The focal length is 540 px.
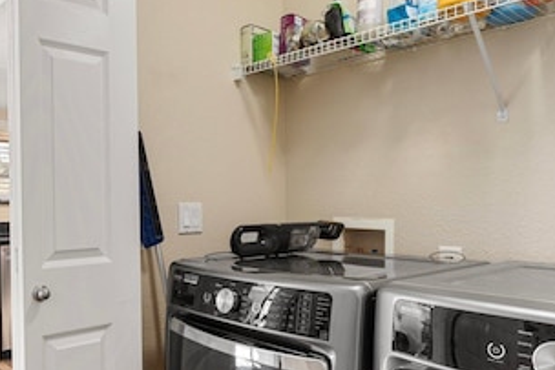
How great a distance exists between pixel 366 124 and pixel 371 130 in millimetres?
32

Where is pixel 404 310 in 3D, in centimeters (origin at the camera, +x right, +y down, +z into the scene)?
(25, 26, 117)

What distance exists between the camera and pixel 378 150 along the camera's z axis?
2.17 m

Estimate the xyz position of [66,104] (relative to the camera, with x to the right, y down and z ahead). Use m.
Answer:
(-0.59, -0.23, 1.42)

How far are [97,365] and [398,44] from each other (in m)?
1.42

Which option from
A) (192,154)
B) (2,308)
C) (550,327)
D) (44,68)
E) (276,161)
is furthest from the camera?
(2,308)

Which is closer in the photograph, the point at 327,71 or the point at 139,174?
the point at 139,174

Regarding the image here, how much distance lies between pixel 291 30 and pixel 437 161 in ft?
2.34

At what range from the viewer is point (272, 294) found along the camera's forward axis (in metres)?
1.34

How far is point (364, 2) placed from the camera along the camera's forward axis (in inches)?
73.6

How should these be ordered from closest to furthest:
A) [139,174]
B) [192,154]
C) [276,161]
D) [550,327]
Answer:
1. [550,327]
2. [139,174]
3. [192,154]
4. [276,161]

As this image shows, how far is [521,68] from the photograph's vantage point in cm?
187

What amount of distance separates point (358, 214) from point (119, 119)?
41.7 inches

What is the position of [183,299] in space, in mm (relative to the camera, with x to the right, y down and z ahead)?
(-284, 344, 1570)

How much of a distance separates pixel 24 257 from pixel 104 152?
0.40 metres

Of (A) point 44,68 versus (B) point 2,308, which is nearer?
(A) point 44,68

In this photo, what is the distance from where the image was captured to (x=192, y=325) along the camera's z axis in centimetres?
154

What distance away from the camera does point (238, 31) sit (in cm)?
223

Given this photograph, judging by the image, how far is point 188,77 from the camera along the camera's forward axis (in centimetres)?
201

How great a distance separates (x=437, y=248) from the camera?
2.02 meters

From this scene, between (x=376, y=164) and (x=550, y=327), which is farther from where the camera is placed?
(x=376, y=164)

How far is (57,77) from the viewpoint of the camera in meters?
1.40

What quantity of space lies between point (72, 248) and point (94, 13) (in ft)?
2.28
